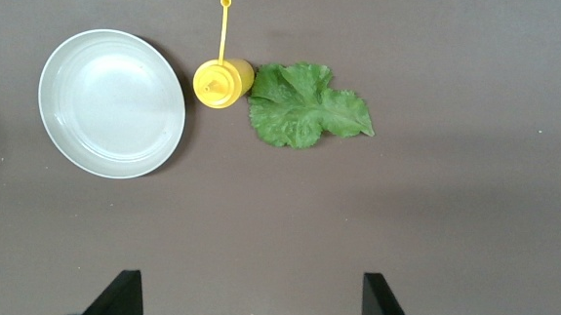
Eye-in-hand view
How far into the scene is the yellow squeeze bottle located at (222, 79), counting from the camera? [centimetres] about 35.3 centimetres
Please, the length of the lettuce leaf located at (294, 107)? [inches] about 5.9 inches
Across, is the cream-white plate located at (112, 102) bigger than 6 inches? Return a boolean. true
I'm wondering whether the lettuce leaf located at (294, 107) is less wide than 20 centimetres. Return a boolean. true
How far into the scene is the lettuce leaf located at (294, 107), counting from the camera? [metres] about 0.497 metres
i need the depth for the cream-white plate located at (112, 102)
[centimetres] about 51.4 centimetres
